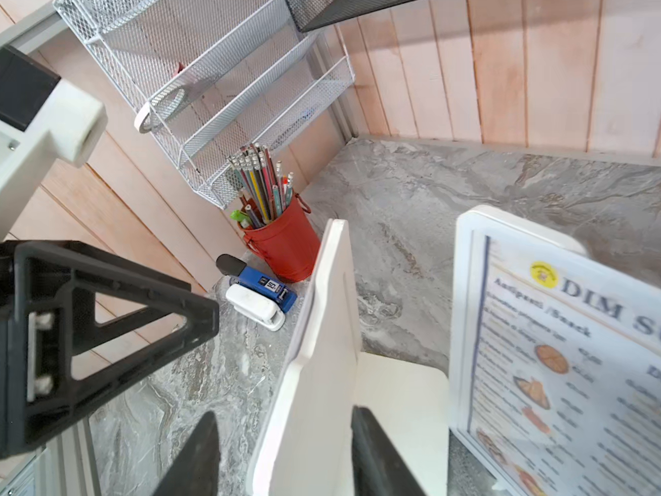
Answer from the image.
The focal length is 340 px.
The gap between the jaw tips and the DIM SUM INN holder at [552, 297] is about 0.149 m.
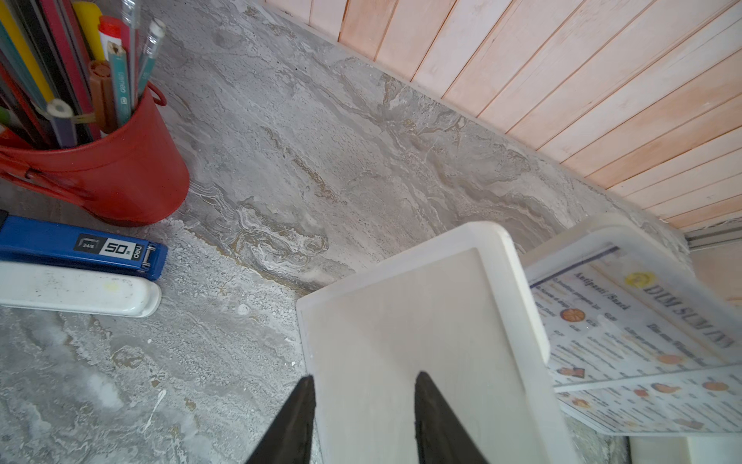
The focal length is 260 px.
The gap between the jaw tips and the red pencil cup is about 0.215 m.
